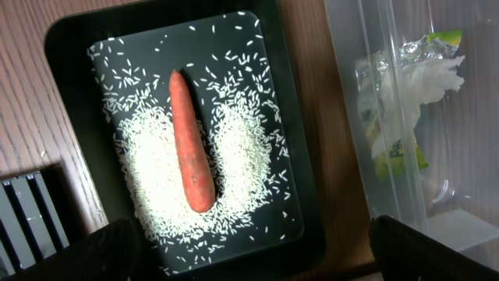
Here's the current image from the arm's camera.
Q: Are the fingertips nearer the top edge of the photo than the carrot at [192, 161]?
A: No
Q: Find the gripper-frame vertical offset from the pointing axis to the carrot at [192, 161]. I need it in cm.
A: Down 5.0 cm
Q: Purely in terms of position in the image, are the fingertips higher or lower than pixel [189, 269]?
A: Higher
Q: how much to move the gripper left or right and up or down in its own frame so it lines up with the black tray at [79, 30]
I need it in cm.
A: Left 14.4 cm and up 6.2 cm
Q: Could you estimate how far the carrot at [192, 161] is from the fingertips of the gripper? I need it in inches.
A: About 6.1 in
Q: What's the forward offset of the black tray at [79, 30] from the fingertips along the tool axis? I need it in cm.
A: About 15.9 cm
